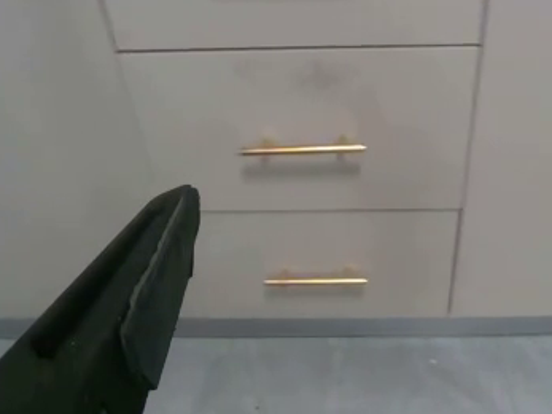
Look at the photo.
**What depth would a depth sensor at the camera report for the surface at (452,333) (cm)?**
80.9

**Between the surface at (260,395) and the surface at (143,134), which is further from where the shot was taken?**
surface at (260,395)

**Could you tell me how far apart the surface at (452,333) and the surface at (143,134) really are (cm)?**
55.1

**Is the camera more than 30cm away from the surface at (201,16)? Answer yes or no.**
yes

**Give the depth of the surface at (153,10) relative to the camera. Give it in cm.**
56.8

